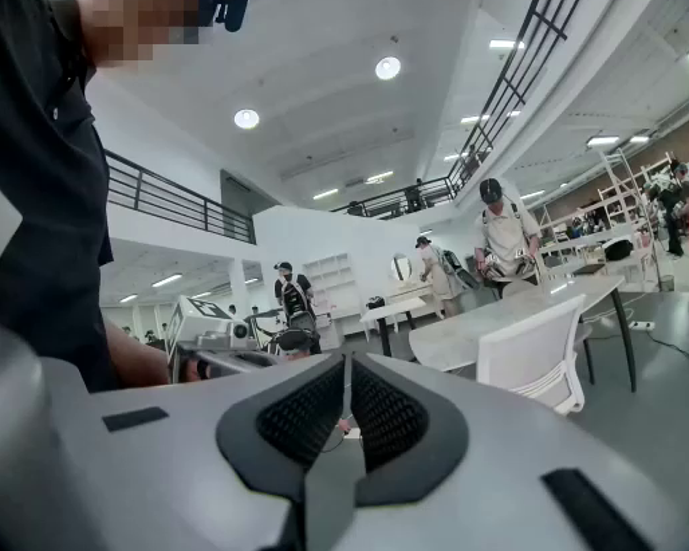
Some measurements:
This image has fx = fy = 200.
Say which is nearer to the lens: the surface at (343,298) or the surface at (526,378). Pretty sure it's the surface at (526,378).
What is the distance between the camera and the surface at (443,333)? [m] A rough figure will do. Close to 1.0 m.
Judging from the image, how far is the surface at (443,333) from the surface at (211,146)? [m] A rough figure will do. ~5.8 m
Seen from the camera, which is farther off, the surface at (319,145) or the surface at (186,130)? The farther one is the surface at (319,145).
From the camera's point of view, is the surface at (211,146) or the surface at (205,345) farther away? The surface at (211,146) lies farther out.
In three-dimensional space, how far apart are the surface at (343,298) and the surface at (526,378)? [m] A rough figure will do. Close to 4.0 m.
